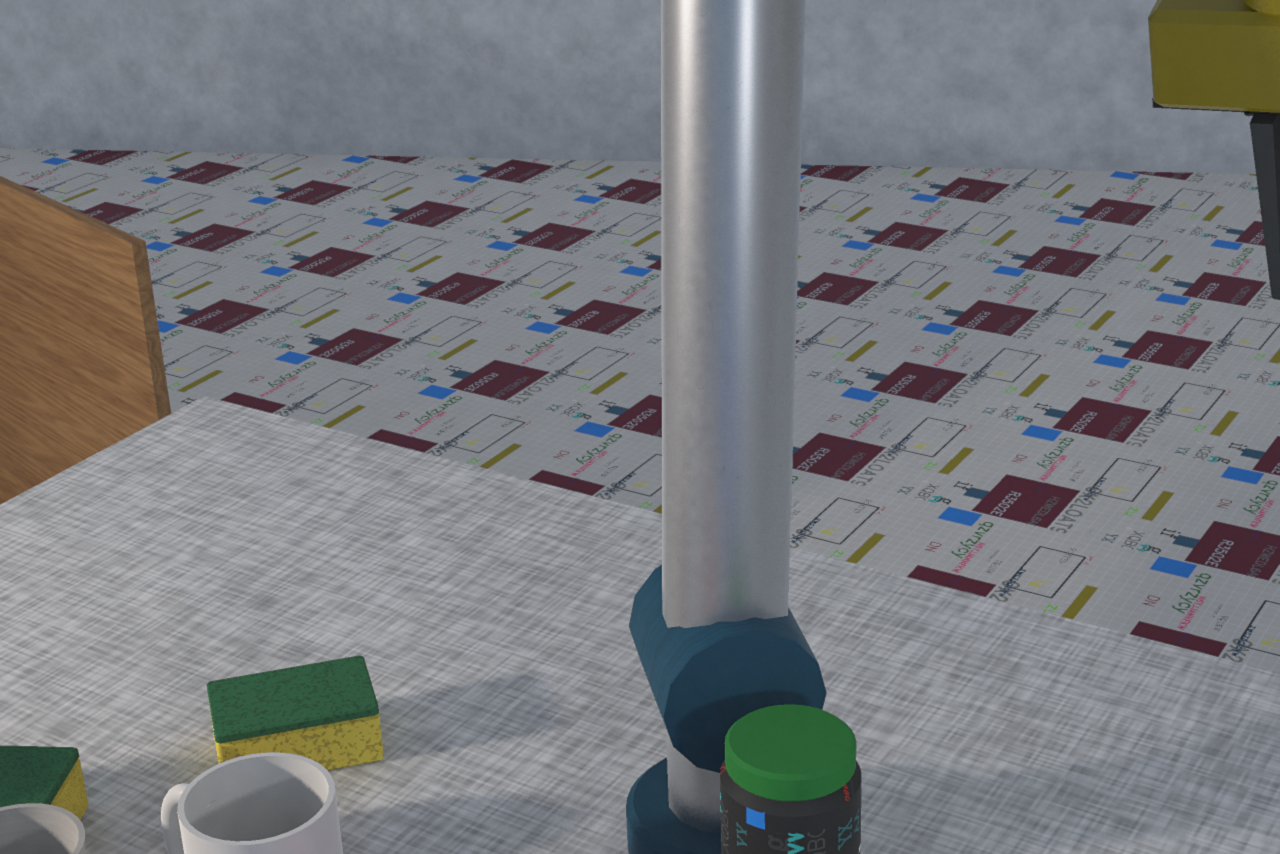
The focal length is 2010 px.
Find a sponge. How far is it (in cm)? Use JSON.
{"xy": [299, 713], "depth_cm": 114.8}
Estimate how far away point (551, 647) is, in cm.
127.6
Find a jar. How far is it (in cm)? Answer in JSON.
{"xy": [790, 784], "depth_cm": 90.9}
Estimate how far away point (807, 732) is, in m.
0.939
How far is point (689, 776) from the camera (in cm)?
103.1
